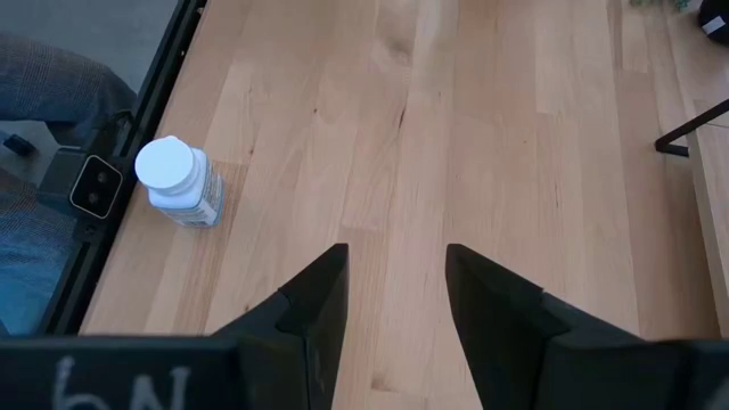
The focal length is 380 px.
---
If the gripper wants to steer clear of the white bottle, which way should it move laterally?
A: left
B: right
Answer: B: right
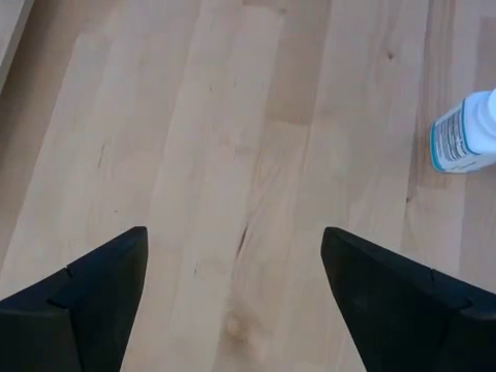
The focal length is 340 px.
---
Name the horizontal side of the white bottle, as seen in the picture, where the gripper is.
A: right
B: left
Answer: B: left
